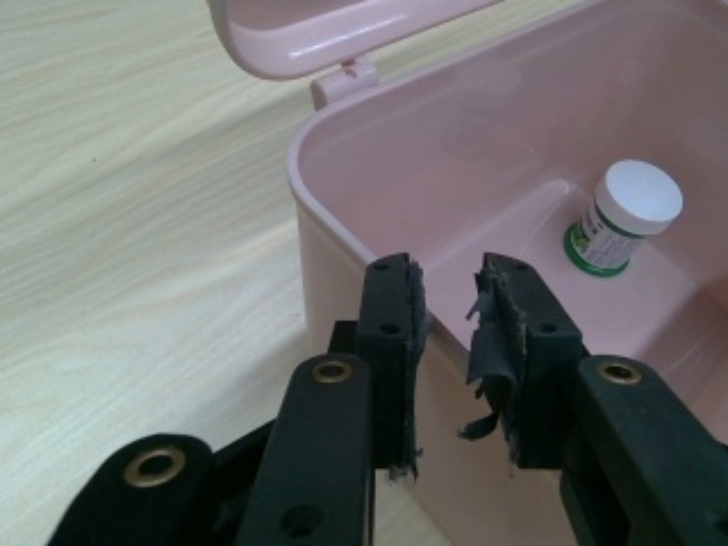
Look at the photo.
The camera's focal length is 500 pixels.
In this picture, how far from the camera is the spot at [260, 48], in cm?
14.7
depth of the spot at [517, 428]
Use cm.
7.8
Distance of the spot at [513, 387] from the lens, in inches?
3.1
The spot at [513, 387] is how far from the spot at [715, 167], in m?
0.230
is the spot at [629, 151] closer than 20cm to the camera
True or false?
false
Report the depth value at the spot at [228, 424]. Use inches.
8.5
